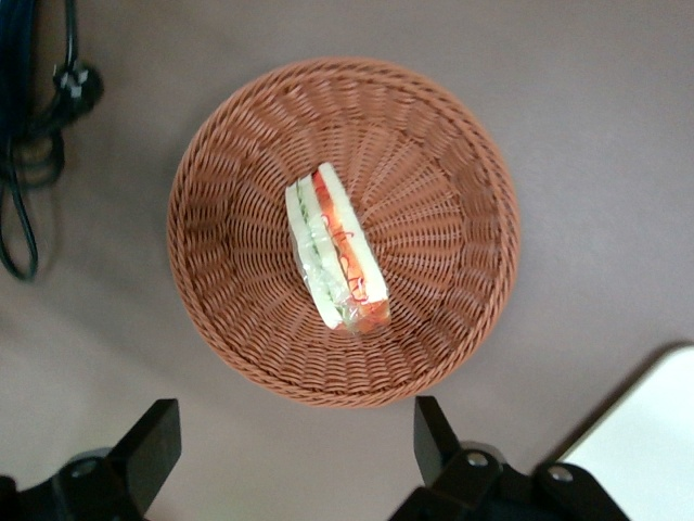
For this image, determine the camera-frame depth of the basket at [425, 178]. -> approx. 0.369 m
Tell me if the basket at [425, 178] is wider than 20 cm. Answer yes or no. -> yes
